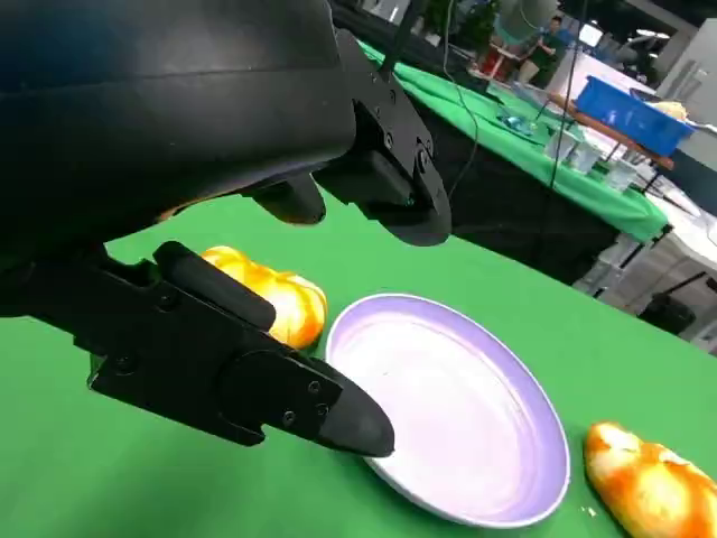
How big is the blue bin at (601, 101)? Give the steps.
True span ≈ 22.6 cm
Edge pixels: (581, 92), (679, 143)
Span in pixels = √((679 − 581)² + (143 − 92)²) = 110 px
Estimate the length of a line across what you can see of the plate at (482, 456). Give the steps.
True span ≈ 18.9 cm
Edge pixels: (338, 318), (554, 510)
Span in pixels = √((554 − 338)² + (510 − 318)²) = 289 px
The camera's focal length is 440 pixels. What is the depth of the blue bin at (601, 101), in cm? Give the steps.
Depth = focal length × true span / span in pixels = 440 × 22.6 / 110 = 90.4 cm
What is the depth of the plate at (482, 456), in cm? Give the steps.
Depth = focal length × true span / span in pixels = 440 × 18.9 / 289 = 28.8 cm
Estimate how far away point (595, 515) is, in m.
0.309
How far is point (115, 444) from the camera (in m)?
0.223
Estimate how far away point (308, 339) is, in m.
0.320
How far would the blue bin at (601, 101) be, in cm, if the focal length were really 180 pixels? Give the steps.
Depth = focal length × true span / span in pixels = 180 × 22.6 / 110 = 37.0 cm
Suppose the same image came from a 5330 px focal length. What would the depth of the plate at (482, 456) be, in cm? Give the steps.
Depth = focal length × true span / span in pixels = 5330 × 18.9 / 289 = 348.6 cm
